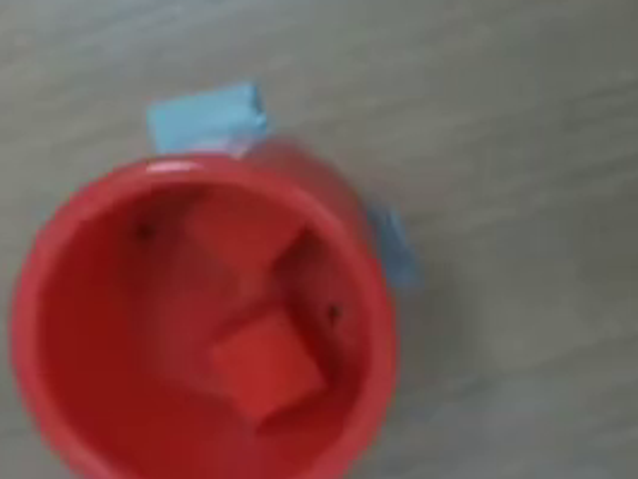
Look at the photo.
How much is the distance from the spot at (382,283) to the spot at (476,405)?
1: 18.8 inches 2: 41.4 inches 3: 3.9 inches 4: 8.6 inches
3
camera to the spot at (92,15) longer than camera to the spot at (382,283)?
1: Yes 2: No
1
Is the gap between the camera and the spot at (476,405) smaller than 40 inches?
1: No 2: Yes
2
the depth at the spot at (111,458)?
1: 30.8 inches 2: 7.1 inches 3: 14.8 inches
3
what is distance of the spot at (555,293) to the camera
1: 16.6 inches 2: 11.7 inches
1
I want to know how far the spot at (173,94) is from the camera.
1: 25.9 inches 2: 10.4 inches 3: 6.5 inches 4: 16.4 inches
4
